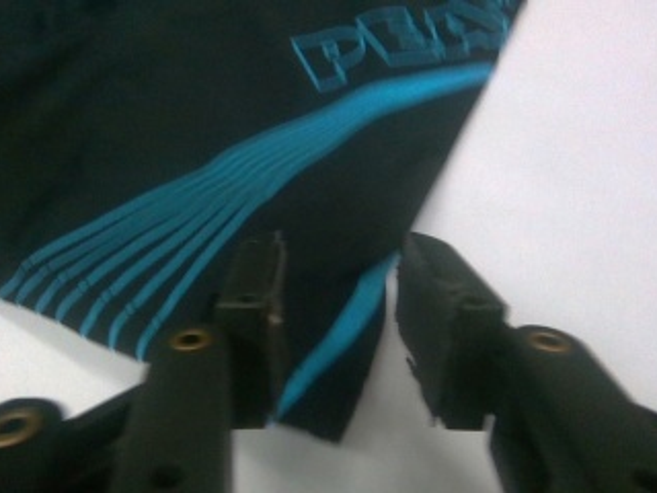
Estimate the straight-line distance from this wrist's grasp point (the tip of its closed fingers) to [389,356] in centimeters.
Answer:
4.2

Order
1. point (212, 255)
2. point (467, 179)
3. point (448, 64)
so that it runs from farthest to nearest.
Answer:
point (448, 64), point (467, 179), point (212, 255)

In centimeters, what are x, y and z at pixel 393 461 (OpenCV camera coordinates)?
(1.8, 6.1, 12.8)

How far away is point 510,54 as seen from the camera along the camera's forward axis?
0.22 metres

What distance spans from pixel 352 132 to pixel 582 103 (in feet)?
0.34

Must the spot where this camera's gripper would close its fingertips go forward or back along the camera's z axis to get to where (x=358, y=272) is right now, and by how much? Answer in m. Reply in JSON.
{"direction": "forward", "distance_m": 0.036}

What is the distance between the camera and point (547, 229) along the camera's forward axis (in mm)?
169

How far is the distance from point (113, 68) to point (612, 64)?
237mm

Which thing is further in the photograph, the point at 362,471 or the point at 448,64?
the point at 448,64

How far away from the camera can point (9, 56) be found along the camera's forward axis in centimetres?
21.9

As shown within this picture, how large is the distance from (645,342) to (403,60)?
0.15m

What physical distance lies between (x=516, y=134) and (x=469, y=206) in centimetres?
4.6

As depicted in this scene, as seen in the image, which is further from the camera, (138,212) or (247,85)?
(247,85)

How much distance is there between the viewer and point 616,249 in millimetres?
164

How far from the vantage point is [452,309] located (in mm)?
73

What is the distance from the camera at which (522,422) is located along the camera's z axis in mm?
63

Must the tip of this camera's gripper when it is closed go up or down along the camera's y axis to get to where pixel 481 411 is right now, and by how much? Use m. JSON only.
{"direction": "down", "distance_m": 0.022}

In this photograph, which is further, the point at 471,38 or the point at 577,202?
the point at 471,38

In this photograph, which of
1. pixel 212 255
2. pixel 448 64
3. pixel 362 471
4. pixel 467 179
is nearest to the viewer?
pixel 362 471

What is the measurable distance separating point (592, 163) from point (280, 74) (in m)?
0.14

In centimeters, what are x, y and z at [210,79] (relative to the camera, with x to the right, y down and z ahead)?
(-5.6, -8.0, 20.8)

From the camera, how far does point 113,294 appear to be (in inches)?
5.88

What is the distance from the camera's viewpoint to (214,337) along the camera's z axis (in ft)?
0.23

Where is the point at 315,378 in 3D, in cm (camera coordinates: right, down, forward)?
(-0.4, 3.7, 12.5)

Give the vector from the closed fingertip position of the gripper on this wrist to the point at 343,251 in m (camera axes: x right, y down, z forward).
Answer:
(0.004, -0.005, 0.041)

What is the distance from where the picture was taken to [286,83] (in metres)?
0.21

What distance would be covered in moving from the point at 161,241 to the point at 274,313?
9.9cm
